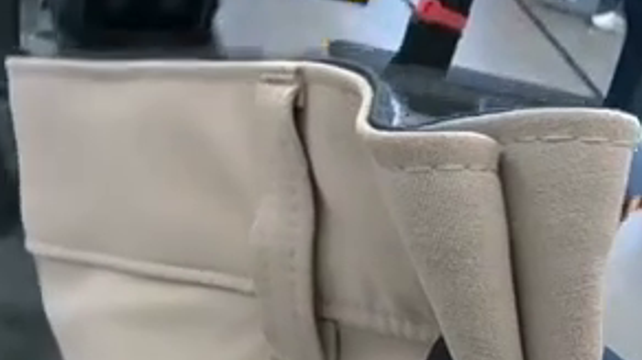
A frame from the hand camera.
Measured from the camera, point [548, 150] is 7.6 cm away.
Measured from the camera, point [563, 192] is 7.6 cm away.
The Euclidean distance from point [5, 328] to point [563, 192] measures 49.0 cm.
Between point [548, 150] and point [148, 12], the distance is 23.9 cm.
